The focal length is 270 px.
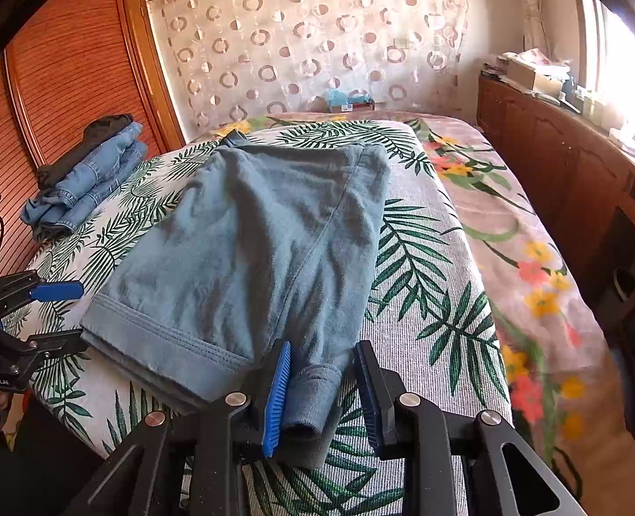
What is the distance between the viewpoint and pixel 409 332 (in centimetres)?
13.3

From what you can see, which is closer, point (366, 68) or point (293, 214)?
point (293, 214)

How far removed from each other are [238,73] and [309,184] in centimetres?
210.5

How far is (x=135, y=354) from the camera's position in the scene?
12.4cm

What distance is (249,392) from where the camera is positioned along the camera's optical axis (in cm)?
8.0

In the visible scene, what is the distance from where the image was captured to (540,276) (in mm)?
440

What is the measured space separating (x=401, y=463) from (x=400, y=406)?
46 millimetres

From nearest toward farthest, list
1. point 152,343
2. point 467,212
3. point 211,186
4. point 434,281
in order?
point 152,343
point 434,281
point 211,186
point 467,212

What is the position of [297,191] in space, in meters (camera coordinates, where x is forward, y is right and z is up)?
(0.226, -0.017, 0.056)

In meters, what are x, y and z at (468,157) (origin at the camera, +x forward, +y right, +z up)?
(0.827, 0.535, 0.370)

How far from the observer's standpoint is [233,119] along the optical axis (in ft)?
6.54

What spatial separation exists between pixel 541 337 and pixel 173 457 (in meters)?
0.53

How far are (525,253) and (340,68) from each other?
183.1 cm

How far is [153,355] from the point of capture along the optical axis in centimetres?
12.4

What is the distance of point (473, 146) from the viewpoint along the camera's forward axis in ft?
2.95

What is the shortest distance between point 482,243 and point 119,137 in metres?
0.80

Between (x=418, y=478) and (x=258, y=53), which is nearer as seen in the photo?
(x=418, y=478)

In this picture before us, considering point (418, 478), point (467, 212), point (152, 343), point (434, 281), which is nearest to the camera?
point (418, 478)

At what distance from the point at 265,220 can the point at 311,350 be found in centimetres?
10.9

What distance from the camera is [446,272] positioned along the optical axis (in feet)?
0.52

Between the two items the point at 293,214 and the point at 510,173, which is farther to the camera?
the point at 510,173

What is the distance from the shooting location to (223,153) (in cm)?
30.1

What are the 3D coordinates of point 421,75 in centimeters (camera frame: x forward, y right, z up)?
(154.2, 72.8, 133.3)
